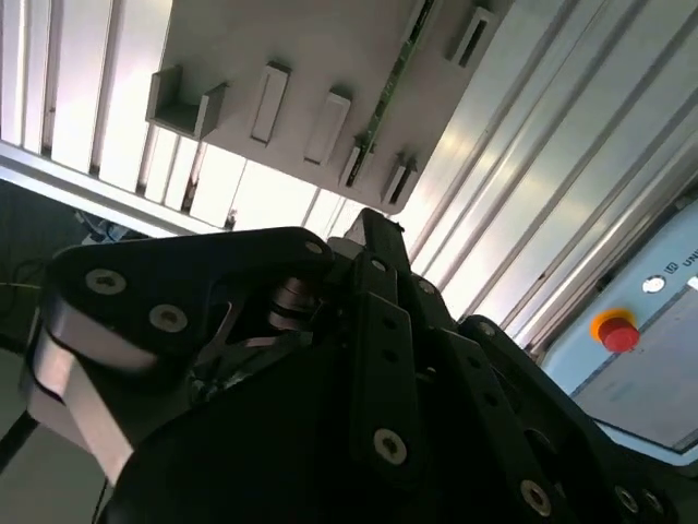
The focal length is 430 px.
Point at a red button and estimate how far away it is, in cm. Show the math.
Location: (618, 335)
Edges: (605, 322), (632, 349)
Size in pixels = √((632 − 605)² + (349 − 322)²) = 38 px
Physical size ≈ 3.1 cm
Depth = focal length × physical size ÷ size in pixels = 430 × 3.1 ÷ 38 = 35.1 cm
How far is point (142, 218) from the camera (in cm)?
38.2
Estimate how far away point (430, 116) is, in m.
0.317
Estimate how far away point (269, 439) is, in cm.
6.6
